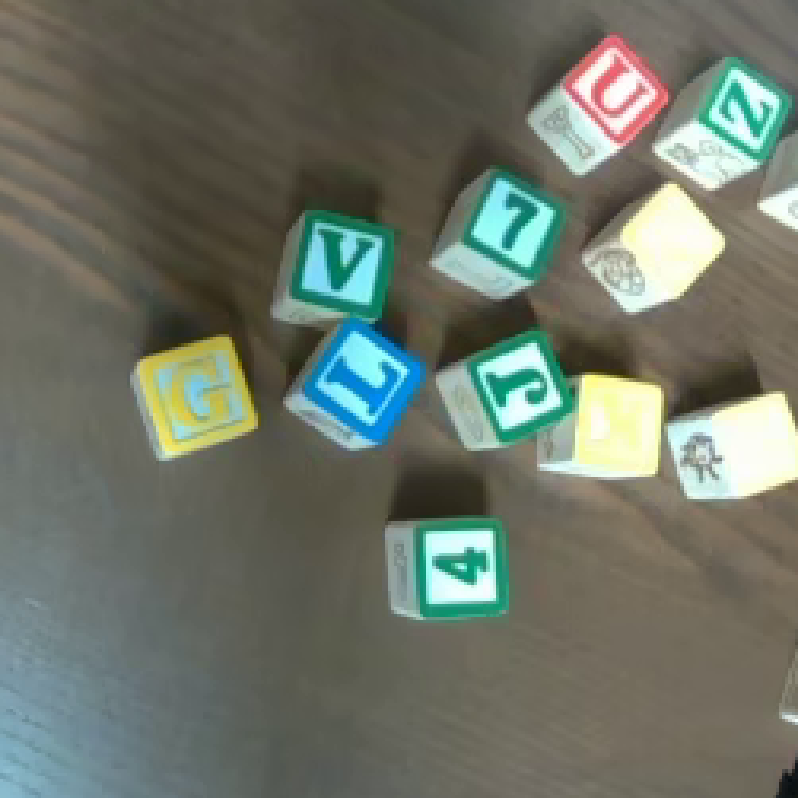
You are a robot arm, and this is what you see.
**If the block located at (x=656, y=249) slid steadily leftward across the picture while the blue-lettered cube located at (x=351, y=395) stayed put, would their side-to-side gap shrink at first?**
yes

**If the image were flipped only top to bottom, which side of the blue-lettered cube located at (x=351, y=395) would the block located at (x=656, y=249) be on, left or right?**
right

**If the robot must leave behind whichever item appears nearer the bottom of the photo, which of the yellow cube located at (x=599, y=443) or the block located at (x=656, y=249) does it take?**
the block

